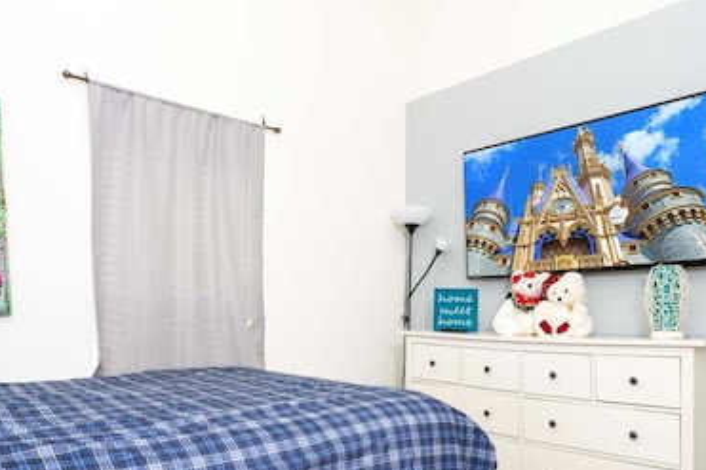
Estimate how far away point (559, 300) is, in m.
2.713
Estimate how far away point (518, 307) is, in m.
2.880
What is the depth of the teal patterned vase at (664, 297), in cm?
240.2
